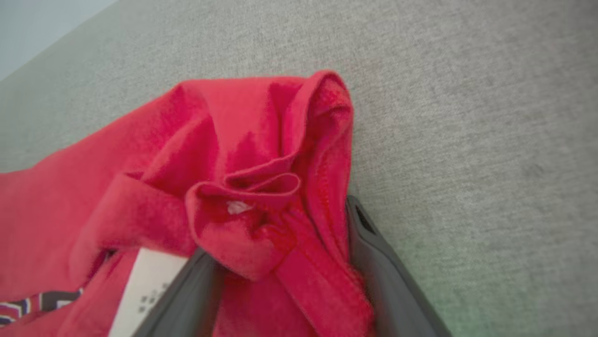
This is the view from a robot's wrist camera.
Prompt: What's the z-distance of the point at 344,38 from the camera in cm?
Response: 11.6

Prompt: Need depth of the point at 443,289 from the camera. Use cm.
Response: 8.1

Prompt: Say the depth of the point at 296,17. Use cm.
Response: 13.1

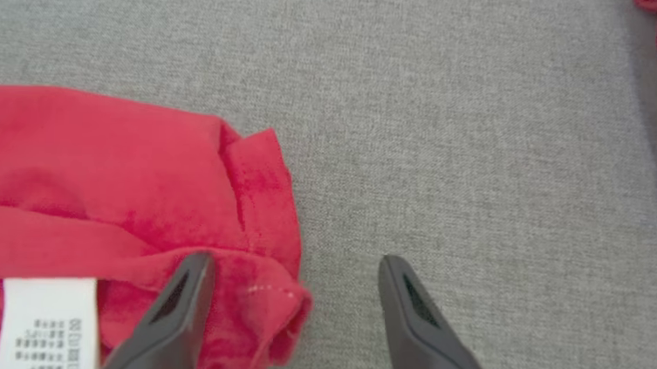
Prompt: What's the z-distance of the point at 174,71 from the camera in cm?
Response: 18.0

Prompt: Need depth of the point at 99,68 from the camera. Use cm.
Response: 18.3

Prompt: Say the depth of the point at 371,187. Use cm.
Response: 15.4

